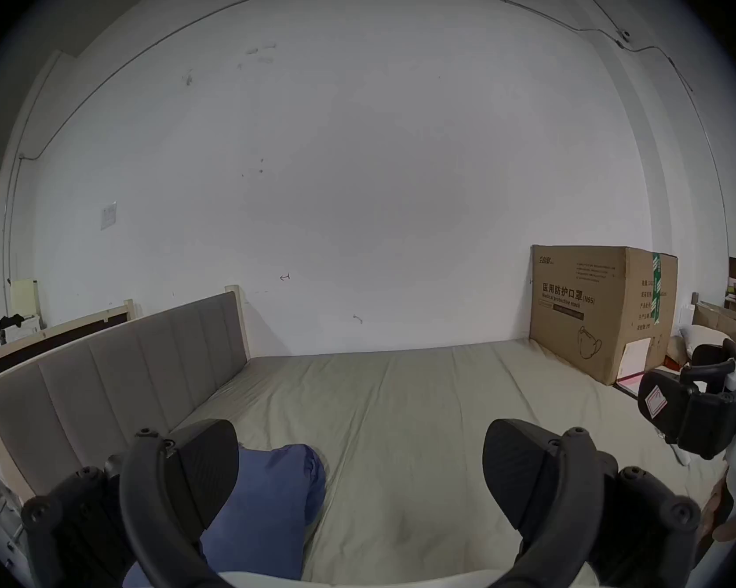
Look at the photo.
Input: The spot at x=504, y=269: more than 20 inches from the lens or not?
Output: Yep
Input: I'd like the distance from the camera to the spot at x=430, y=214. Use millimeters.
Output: 1103 millimeters
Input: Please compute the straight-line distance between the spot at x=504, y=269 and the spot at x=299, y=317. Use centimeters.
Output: 104.3 centimeters
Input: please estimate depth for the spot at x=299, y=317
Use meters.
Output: 1.177 meters
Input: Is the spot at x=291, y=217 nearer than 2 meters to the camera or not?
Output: Yep
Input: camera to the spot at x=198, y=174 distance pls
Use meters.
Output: 1.073 meters
